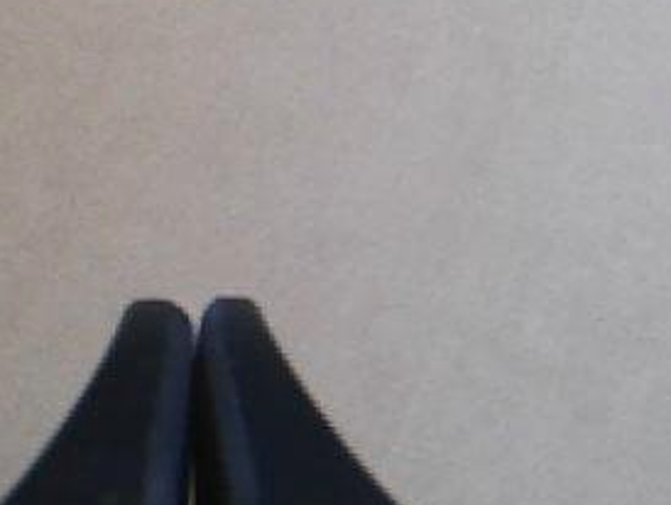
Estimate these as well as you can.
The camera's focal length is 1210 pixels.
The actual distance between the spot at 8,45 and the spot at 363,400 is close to 13.3 centimetres.
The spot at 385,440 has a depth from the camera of 27.7 centimetres.
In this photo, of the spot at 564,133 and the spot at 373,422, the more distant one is the spot at 564,133.
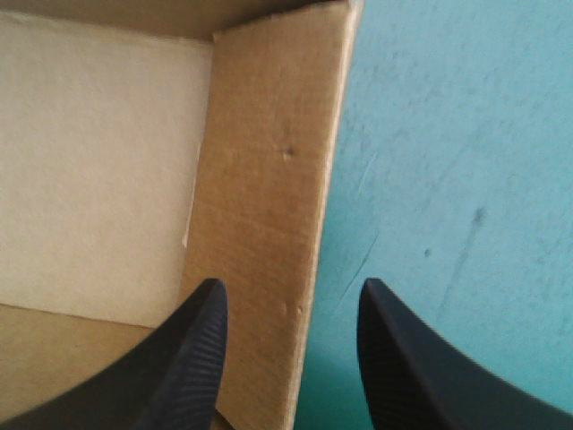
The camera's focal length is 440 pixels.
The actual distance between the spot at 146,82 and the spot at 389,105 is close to 14.5 centimetres.
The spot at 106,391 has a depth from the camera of 6.9 centimetres.
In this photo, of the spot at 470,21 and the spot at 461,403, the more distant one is the spot at 470,21.
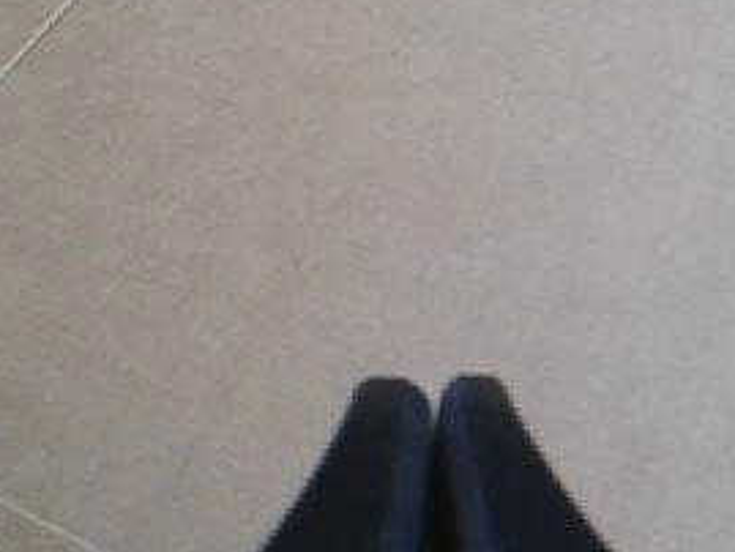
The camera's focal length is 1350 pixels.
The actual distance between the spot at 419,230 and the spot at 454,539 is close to 21.2 centimetres.
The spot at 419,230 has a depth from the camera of 30.6 centimetres.
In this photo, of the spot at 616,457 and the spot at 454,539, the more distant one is the spot at 616,457.
